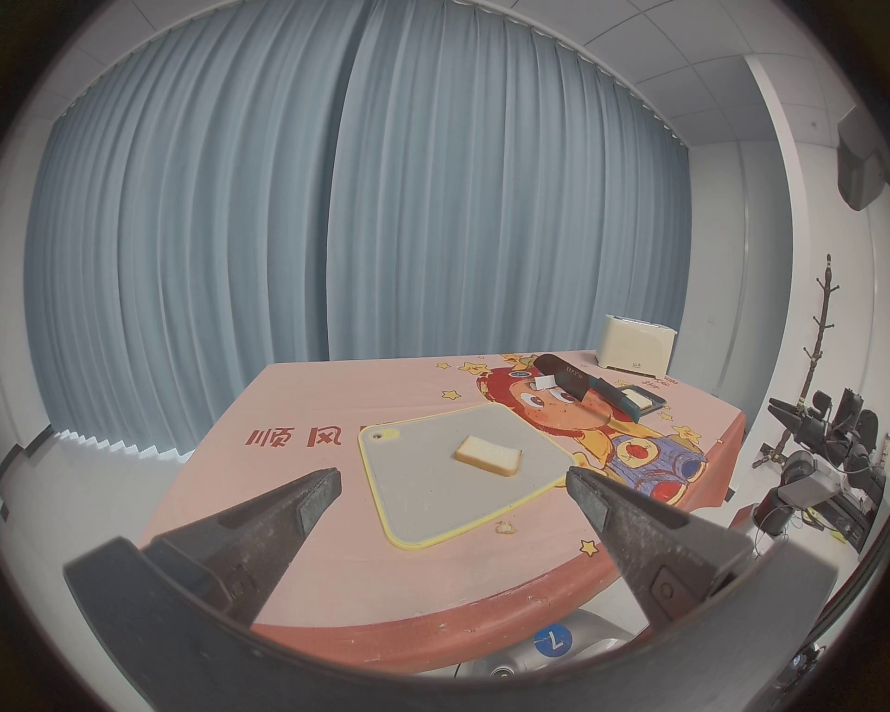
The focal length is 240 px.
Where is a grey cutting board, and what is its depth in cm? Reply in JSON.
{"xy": [431, 498], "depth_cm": 23.4}
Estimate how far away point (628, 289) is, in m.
1.515
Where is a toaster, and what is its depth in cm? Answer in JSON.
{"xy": [638, 347], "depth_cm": 61.3}
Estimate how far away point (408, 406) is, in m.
0.419
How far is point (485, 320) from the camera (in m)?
1.248
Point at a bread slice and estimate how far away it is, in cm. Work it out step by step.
Position in the image: (480, 453)
Edge pixels: (459, 447), (519, 465)
Size in the image = √((519 − 459)² + (465 − 447)²) = 63 px
Actual size ≈ 7.7 cm
Depth = focal length × actual size ÷ size in the image = 240 × 7.7 ÷ 63 = 29.3 cm
